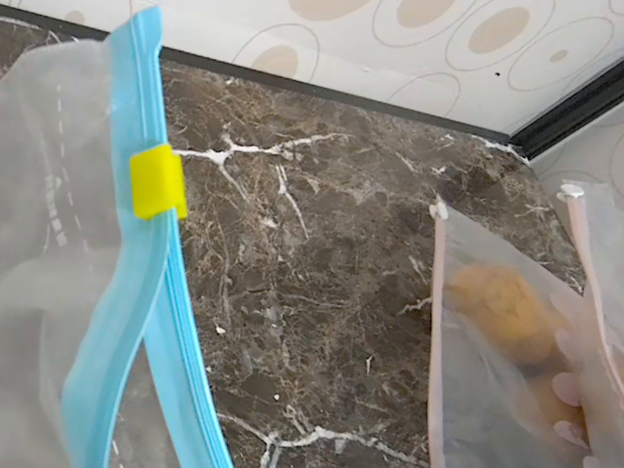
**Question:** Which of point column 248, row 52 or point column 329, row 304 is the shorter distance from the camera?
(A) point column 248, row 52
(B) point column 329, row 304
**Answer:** B

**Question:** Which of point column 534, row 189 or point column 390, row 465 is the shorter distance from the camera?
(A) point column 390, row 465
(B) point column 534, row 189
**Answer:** A

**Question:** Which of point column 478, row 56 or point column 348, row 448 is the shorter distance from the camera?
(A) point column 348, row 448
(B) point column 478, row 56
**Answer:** A

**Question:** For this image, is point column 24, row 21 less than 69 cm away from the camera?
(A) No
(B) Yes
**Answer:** B

